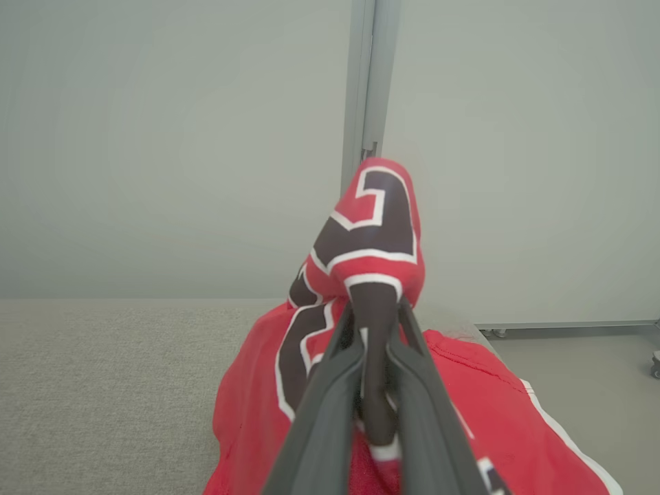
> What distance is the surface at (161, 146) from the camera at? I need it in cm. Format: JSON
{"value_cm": 58.5}
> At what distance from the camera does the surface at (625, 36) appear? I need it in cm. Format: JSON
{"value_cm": 52.8}
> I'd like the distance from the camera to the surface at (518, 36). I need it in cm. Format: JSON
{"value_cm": 53.2}
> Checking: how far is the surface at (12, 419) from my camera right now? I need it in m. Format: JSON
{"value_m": 0.252}
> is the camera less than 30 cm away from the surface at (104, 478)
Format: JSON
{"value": true}
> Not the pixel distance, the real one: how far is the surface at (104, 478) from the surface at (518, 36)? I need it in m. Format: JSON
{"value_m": 0.736}
